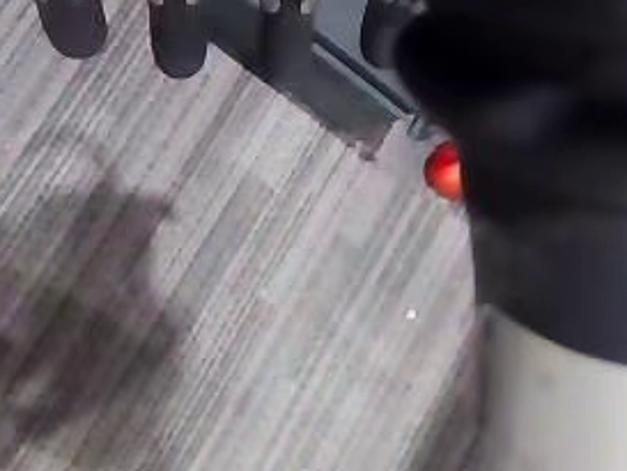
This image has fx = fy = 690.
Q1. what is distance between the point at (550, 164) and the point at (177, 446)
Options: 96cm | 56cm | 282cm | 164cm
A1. 56cm

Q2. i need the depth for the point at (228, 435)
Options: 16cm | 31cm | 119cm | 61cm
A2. 61cm

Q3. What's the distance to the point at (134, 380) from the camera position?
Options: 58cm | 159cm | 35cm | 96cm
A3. 58cm

